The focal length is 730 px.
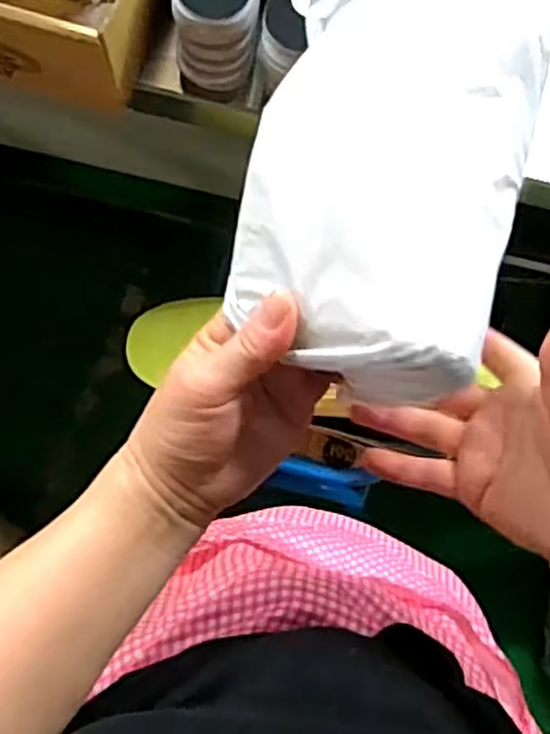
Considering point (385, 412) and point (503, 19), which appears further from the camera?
point (385, 412)

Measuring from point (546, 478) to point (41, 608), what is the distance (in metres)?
0.224

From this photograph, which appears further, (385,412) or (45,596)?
(385,412)

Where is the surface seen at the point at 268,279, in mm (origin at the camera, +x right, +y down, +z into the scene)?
(-2, -35, 302)

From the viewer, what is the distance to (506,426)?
1.121 ft

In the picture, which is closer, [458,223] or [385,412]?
[458,223]

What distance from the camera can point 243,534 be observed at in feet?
1.695

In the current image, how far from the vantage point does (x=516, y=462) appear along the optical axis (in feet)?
1.102

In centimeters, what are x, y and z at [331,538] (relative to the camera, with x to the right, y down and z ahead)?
(4.5, 13.6, 57.1)

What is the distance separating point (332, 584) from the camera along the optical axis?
402 millimetres

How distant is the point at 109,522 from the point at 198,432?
56mm

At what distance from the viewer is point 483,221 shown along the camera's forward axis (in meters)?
0.286

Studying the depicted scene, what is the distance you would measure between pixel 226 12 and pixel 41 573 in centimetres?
37.6

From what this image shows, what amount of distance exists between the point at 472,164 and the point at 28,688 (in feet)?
0.905

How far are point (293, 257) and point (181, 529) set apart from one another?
129 millimetres

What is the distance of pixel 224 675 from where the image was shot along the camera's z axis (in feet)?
1.028

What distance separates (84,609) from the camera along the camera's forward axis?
1.004 ft

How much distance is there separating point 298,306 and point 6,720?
0.669 feet

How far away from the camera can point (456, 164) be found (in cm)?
28.5

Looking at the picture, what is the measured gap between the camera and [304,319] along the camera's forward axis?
286 millimetres

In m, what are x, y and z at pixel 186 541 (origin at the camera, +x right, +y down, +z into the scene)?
(-0.040, 0.079, 0.329)
